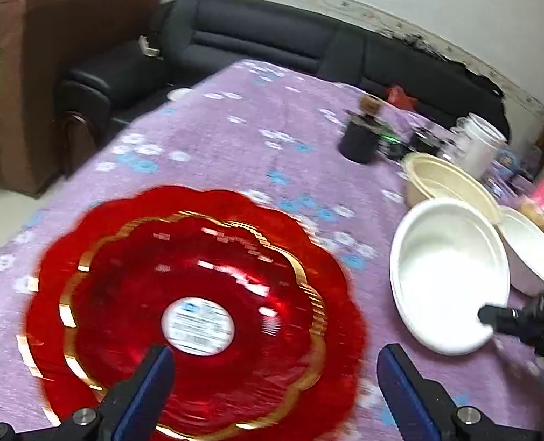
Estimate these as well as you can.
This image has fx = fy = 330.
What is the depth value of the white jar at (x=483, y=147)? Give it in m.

0.503 m

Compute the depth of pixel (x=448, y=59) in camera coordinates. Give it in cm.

140.3 cm

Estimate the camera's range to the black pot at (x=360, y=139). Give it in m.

0.430 m

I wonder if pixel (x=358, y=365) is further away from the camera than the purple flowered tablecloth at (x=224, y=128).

No

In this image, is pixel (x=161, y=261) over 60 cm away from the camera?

No

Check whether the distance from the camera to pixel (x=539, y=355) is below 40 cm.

Yes

